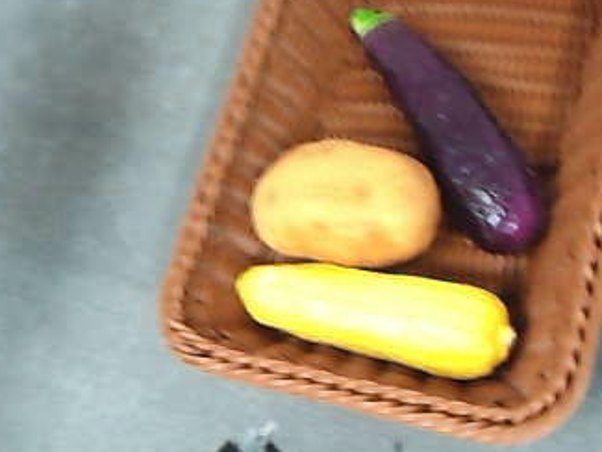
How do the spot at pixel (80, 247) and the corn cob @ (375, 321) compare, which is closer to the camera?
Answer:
The corn cob @ (375, 321)
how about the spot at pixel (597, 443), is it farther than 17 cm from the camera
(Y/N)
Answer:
Y
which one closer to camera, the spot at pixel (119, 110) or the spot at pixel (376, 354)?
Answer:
The spot at pixel (376, 354)
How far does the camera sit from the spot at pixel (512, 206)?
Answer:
About 38.3 cm
